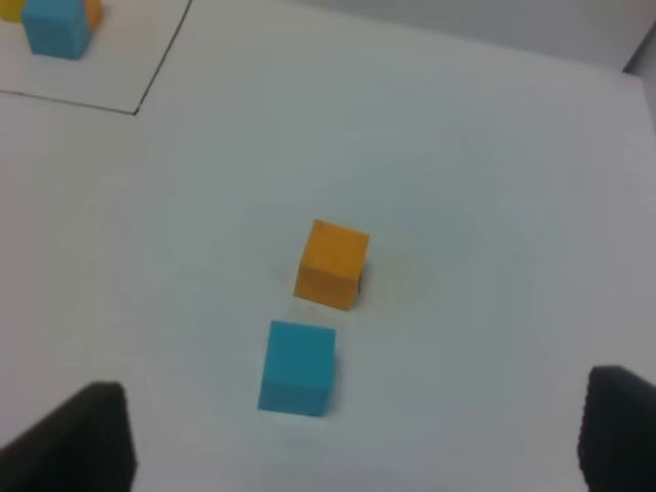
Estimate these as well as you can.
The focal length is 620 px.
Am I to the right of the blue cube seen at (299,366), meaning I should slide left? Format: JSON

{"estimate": true}

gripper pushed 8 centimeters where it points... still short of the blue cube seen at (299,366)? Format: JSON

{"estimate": true}

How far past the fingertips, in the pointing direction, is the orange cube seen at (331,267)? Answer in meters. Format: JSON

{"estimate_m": 0.269}

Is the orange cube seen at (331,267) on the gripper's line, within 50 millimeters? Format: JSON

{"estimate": false}

